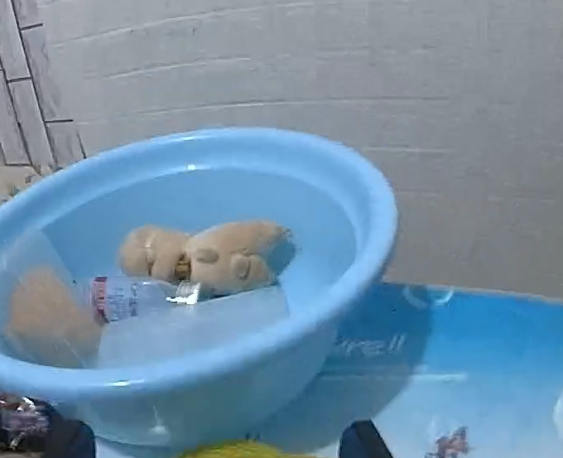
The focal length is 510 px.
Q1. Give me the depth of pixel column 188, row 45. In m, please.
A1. 0.742 m

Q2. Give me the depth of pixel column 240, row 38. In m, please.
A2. 0.718 m

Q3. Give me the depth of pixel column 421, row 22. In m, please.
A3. 0.645 m

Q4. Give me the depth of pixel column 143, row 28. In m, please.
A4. 0.739 m

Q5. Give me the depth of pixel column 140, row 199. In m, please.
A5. 0.372 m

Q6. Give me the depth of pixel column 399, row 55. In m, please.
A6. 0.679 m

